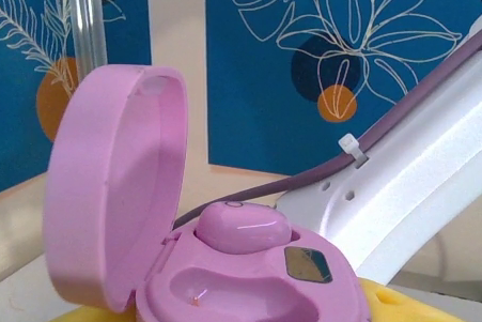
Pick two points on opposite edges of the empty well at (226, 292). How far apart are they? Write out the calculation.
Actual size ≈ 2.5 cm
Edges: (173, 279), (318, 315)
Size in the image = √((318 - 173)² + (315 - 279)²) = 149 px
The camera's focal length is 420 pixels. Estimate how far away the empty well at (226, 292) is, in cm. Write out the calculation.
Depth = focal length · actual size / size in the image = 420 · 2.5 / 149 = 7.0 cm
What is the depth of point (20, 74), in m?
0.669
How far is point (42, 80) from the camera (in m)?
0.709
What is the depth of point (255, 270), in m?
0.076
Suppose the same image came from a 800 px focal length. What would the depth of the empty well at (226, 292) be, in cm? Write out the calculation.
Depth = focal length · actual size / size in the image = 800 · 2.5 / 149 = 13.4 cm
